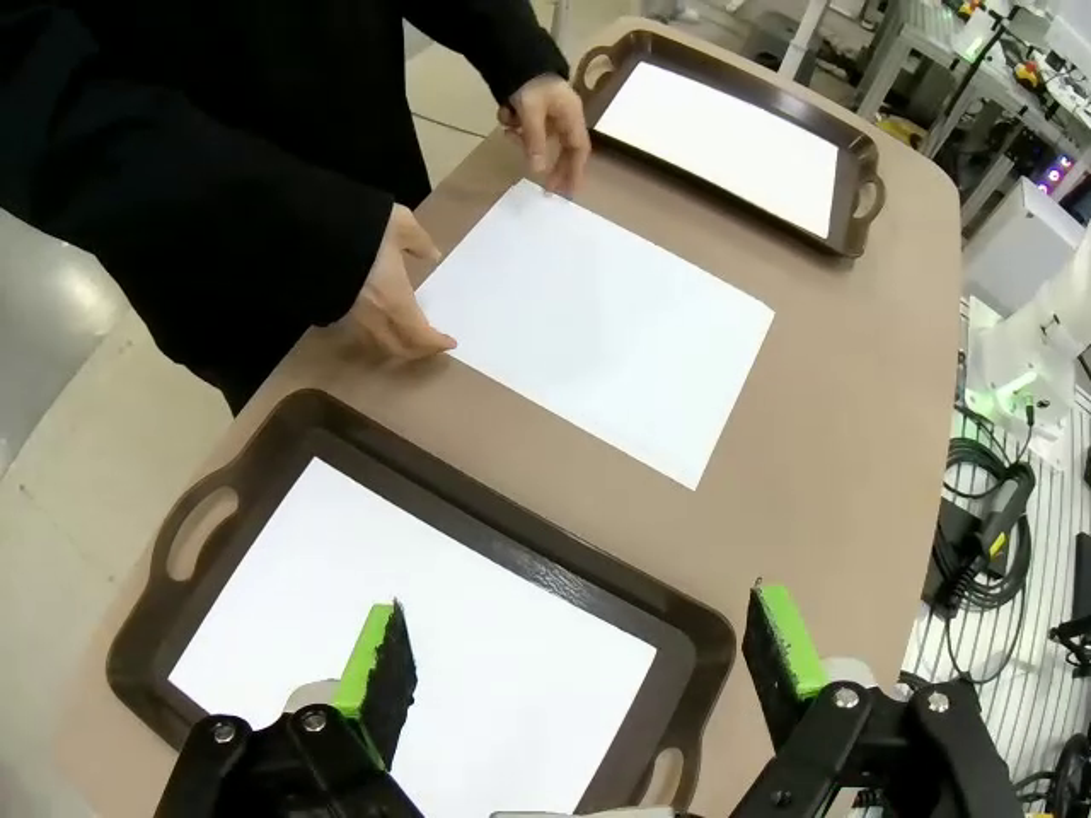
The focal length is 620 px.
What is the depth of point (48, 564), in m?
1.141
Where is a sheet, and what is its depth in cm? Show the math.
Pixel: (577, 314)
Edge pixels: (456, 247), (735, 401)
Size in the image = sqrt((735 - 456)^2 + (401 - 247)^2) = 319 px
True size ≈ 29.5 cm
Depth = focal length * true size / size in the image = 620 * 29.5 / 319 = 57.3 cm
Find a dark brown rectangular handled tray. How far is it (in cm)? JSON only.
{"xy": [312, 425], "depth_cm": 46.3}
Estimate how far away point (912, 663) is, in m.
0.584
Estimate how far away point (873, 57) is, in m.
2.058
